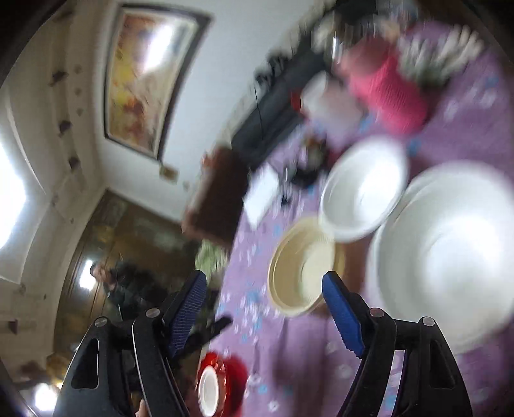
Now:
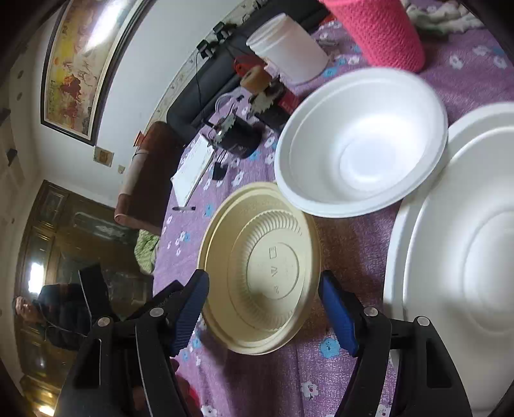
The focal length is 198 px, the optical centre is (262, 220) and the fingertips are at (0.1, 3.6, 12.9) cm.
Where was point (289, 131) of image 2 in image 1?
[330, 184]
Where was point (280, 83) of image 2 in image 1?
[326, 141]
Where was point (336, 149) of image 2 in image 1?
[358, 197]
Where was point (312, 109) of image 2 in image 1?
[343, 169]
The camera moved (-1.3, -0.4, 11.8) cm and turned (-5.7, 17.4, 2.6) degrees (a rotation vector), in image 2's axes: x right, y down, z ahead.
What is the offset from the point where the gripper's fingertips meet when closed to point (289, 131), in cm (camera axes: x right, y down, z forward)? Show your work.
Same point in image 1: (330, 184)
Lens distortion: too large to triangulate
Depth by eye ≈ 15.2 cm
Right of the camera ≈ 2.3 cm
Down from the camera ≈ -7.5 cm
Offset = (right, down, depth) - fingertips = (2.3, -7.5, 15.2) - (0.1, 3.6, 12.9) = (2.2, -11.1, 2.3) cm
Would closing now pinch that exact spot? no
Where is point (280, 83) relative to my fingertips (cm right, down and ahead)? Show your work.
Same point in image 1: (326, 141)
Lens distortion: too large to triangulate
Depth by eye ≈ 19.3 cm
Right of the camera ≈ 2.2 cm
Down from the camera ≈ -16.3 cm
Offset = (right, down, depth) - fingertips = (2.2, -16.3, 19.3) - (0.1, 3.6, 12.9) = (2.1, -19.9, 6.4) cm
Would closing now pinch that exact spot? no
